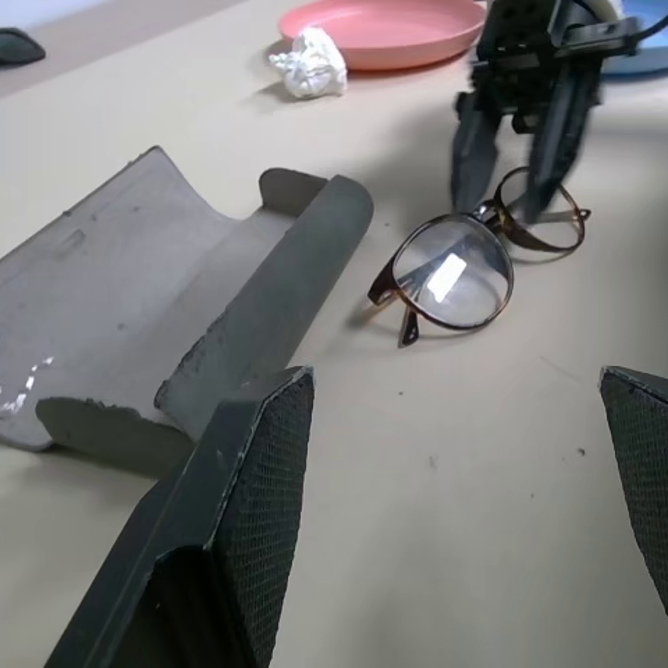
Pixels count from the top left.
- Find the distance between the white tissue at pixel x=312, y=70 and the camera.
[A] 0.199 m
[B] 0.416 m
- [B] 0.416 m
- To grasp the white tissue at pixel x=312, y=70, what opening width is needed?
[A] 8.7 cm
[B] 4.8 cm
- [B] 4.8 cm
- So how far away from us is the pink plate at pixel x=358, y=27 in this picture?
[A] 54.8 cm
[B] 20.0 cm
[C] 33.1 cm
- [A] 54.8 cm
